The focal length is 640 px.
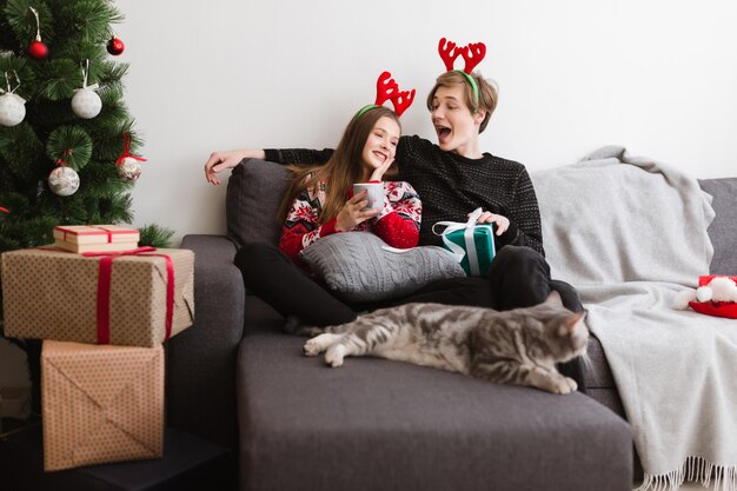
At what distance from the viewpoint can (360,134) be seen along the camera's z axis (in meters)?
2.21

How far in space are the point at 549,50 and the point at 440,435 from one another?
197cm

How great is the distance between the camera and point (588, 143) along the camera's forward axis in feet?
8.98

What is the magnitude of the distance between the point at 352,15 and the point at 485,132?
0.71 metres

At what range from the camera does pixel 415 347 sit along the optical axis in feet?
5.13

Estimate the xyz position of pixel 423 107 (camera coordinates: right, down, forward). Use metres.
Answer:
(0.22, -0.55, 2.57)

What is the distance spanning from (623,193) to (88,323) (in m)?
1.95

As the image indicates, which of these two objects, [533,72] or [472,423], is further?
[533,72]

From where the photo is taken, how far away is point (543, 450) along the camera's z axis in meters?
1.20

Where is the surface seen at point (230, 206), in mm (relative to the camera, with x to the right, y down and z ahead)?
(-490, -138, 2262)

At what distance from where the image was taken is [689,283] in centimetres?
232

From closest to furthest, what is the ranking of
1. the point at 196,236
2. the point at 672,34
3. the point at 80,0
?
the point at 80,0 < the point at 196,236 < the point at 672,34

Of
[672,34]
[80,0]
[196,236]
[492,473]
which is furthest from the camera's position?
[672,34]

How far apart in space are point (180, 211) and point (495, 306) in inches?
49.4

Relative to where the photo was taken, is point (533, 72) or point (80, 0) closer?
point (80, 0)

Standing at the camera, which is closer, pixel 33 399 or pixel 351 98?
pixel 33 399

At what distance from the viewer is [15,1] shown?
1.64m

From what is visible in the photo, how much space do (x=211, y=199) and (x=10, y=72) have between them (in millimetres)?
884

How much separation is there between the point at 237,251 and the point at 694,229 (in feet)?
5.59

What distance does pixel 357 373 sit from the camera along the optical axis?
1412mm

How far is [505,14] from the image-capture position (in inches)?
102

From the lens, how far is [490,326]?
151cm

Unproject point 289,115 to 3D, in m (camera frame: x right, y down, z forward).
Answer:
(-0.30, -0.50, 2.45)
